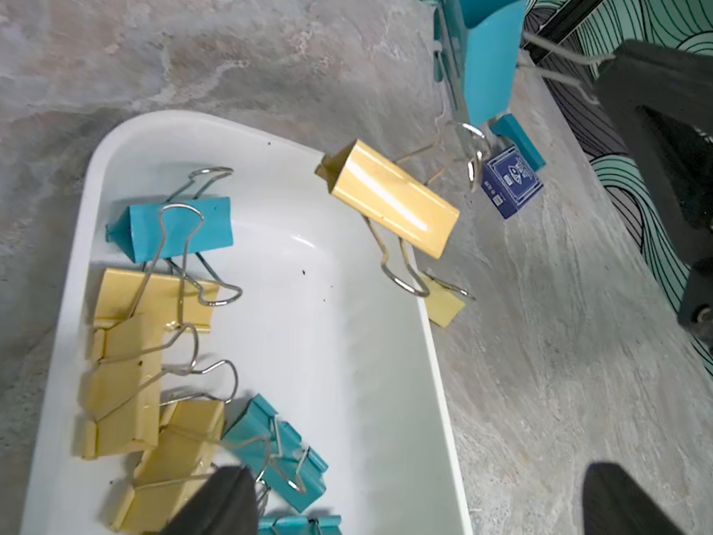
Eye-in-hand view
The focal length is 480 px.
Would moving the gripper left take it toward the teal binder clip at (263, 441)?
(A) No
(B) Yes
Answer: B
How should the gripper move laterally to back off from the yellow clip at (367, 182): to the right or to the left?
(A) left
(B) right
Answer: B
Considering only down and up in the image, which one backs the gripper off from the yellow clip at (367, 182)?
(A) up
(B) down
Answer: B
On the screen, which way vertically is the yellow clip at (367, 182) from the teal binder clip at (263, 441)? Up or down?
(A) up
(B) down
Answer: A
